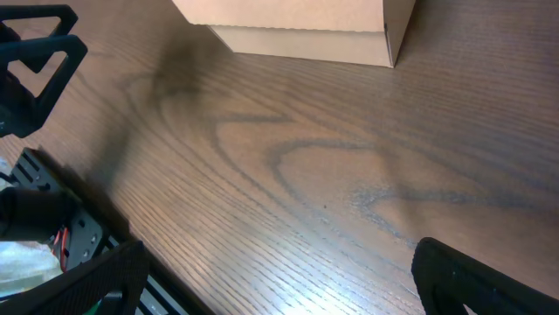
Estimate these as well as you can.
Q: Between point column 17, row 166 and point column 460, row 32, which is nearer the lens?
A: Point column 460, row 32
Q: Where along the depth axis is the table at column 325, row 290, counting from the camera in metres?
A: Around 0.232 metres
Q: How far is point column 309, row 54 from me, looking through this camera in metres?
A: Around 0.288 metres
